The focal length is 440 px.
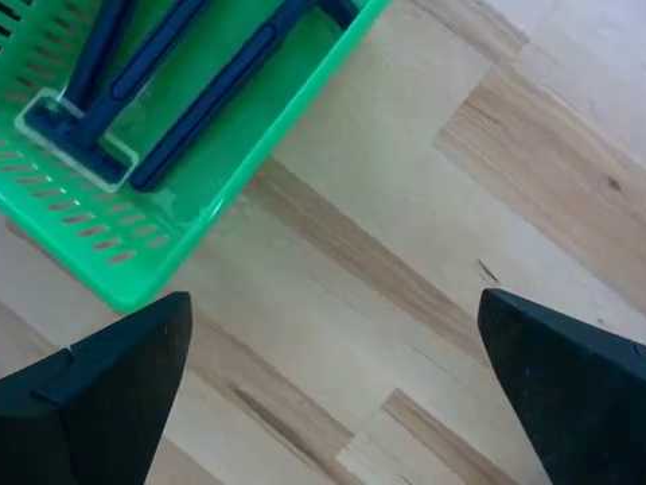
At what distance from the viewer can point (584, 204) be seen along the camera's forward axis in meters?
0.183

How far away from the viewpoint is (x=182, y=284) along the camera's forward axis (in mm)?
194

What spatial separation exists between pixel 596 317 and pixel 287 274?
5.20 inches

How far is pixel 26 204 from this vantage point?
14.0 centimetres

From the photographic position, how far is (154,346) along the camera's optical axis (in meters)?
0.083

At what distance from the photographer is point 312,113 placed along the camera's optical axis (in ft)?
0.603

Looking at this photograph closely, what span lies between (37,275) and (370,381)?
16.0 centimetres

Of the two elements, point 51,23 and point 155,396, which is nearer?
point 155,396

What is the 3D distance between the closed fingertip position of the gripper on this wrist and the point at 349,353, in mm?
89

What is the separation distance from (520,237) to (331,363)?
96 millimetres

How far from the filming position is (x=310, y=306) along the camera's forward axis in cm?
19.2

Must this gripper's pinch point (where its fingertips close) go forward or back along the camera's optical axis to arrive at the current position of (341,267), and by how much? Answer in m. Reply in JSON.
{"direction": "forward", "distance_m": 0.080}

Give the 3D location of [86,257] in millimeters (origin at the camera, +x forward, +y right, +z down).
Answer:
(139, -77, 5)

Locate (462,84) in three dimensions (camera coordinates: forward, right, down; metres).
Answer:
(0.180, 0.056, -0.064)

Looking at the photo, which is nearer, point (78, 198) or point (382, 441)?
point (78, 198)

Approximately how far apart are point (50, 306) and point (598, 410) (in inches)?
8.35

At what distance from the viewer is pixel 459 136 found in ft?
0.597

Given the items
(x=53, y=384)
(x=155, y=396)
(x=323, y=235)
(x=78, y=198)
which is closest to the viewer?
(x=53, y=384)

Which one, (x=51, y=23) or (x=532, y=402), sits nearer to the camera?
(x=532, y=402)

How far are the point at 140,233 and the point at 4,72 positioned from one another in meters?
0.079

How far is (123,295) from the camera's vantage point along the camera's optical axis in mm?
136

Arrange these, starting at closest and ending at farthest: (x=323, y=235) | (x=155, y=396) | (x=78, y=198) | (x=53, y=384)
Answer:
1. (x=53, y=384)
2. (x=155, y=396)
3. (x=78, y=198)
4. (x=323, y=235)

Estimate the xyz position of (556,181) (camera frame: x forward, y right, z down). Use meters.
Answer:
(0.182, 0.095, -0.025)

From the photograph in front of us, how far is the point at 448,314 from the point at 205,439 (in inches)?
4.90

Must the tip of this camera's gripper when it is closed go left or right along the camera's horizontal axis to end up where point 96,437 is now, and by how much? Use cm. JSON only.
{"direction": "left", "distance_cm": 4.1}

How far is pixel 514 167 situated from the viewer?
0.182 metres

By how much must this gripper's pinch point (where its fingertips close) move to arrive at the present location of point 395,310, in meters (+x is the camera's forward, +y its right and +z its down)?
(0.081, 0.025, 0.011)
